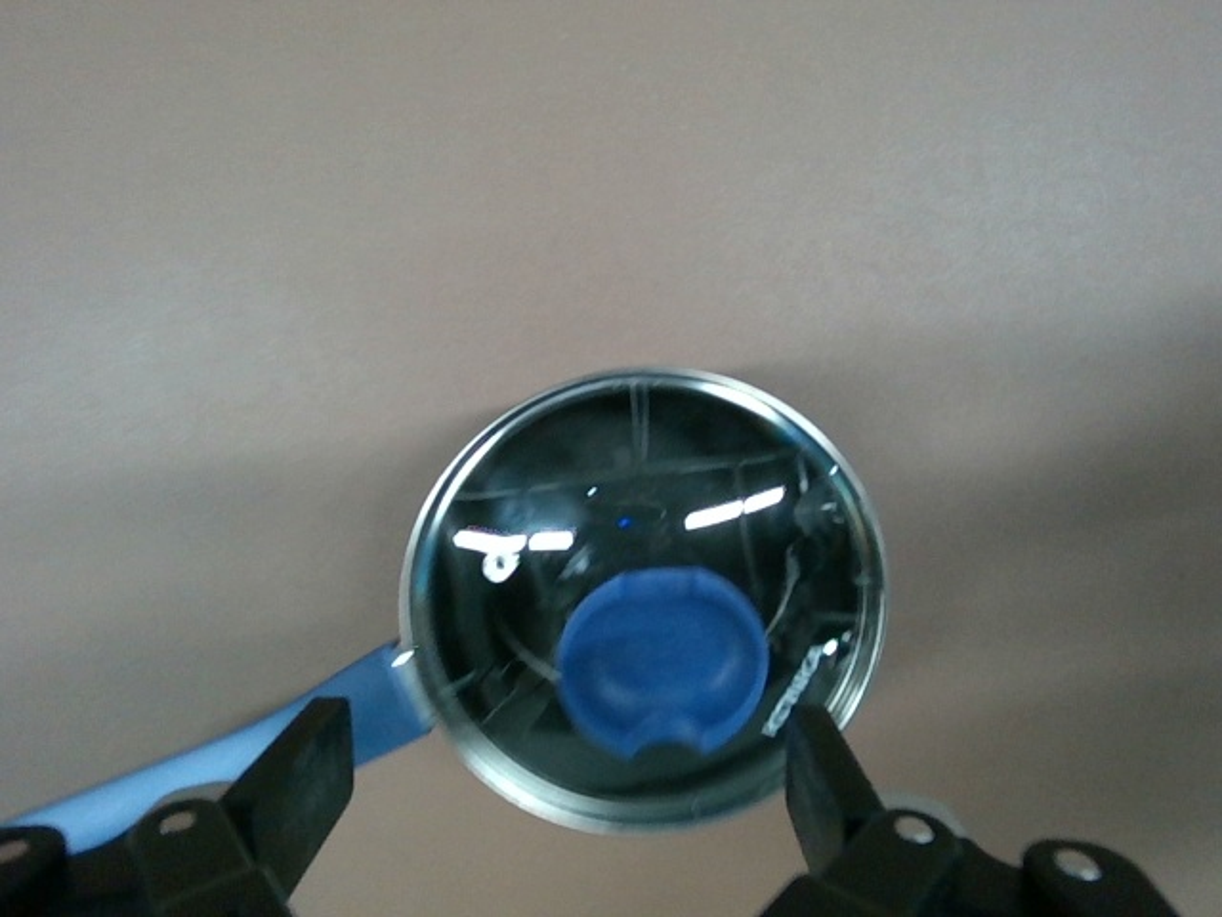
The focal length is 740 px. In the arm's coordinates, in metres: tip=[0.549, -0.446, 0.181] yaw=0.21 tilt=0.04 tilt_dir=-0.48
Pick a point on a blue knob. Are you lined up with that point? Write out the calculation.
Blue knob: at (667, 660)
Going straight down, the gripper lands at: (576, 666)
Gap right in the picture ~ 0.027 m
Gap up in the picture ~ 0.000 m
Picture right, in the arm's axes = (cos(yaw), sin(yaw)) = (cos(0.21), sin(0.21)) = (0.978, 0.208)
Picture up, in the arm's axes = (-sin(yaw), cos(yaw)) = (-0.208, 0.978)
Move = gap right * picture right + gap up * picture up = 0.027 * (0.978, 0.208) + 0.000 * (-0.208, 0.978) = (0.026, 0.006) m
New position = tip + move = (0.549, -0.446) + (0.026, 0.006) = (0.575, -0.440) m
Distance to move = sqrt(0.026**2 + 0.006**2) = 0.027 m
Lined up (within 0.02 m)? 0.027 >= 0.02, so no
